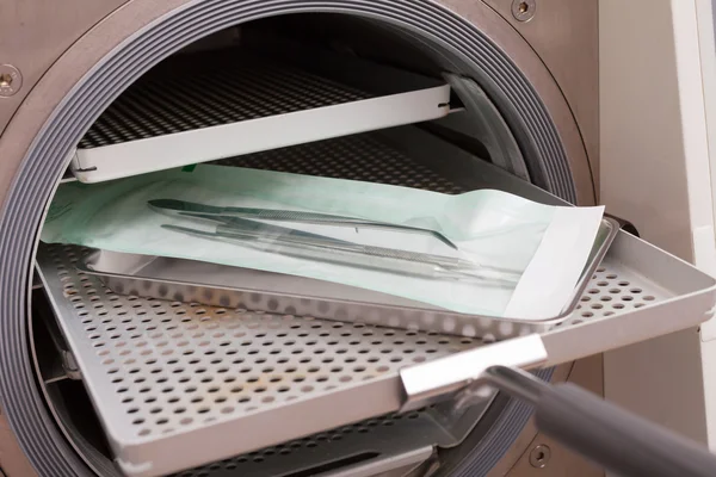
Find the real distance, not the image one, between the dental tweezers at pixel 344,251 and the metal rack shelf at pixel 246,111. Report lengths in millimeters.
Approx. 100mm.
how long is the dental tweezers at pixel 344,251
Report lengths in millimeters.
Approx. 147mm.
